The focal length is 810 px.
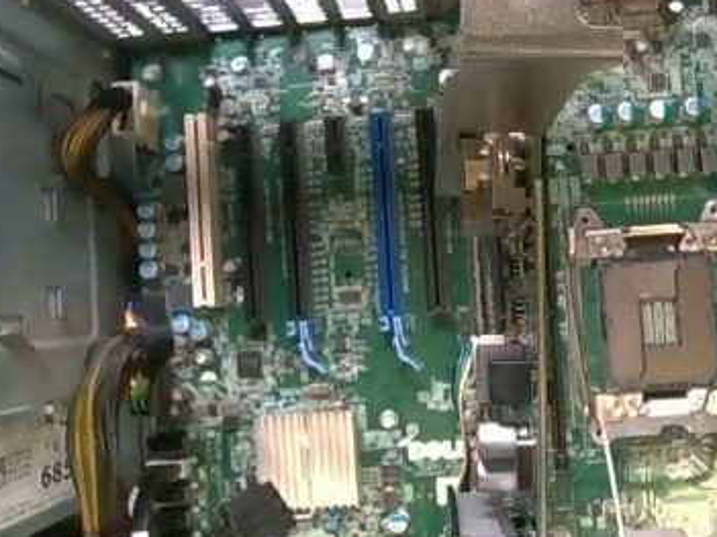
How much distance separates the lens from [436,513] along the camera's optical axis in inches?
13.81

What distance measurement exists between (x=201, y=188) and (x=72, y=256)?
0.202 ft

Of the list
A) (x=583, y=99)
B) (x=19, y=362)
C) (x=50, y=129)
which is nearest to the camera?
(x=19, y=362)

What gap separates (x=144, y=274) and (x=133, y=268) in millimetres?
17

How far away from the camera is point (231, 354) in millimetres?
370

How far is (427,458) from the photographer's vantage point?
0.35 metres

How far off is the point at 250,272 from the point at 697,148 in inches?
8.04

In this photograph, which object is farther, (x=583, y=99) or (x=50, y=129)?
(x=583, y=99)

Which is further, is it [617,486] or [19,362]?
[617,486]

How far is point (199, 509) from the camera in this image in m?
0.37

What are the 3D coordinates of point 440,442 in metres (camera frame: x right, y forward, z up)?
(0.036, 0.352, -0.077)

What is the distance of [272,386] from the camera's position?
0.37 meters

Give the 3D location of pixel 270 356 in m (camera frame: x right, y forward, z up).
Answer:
(-0.039, 0.367, -0.040)

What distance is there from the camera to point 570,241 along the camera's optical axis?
34.5 cm

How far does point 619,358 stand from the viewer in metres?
0.34

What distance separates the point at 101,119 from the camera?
31.5 cm

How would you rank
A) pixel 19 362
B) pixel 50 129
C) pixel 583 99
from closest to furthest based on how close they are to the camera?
pixel 19 362
pixel 50 129
pixel 583 99

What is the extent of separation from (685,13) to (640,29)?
2.1 cm

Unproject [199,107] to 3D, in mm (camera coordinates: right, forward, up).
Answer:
(-73, 380, 74)

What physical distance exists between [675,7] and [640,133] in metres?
0.06

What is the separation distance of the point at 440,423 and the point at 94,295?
15.8cm

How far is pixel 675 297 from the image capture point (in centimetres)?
33.7
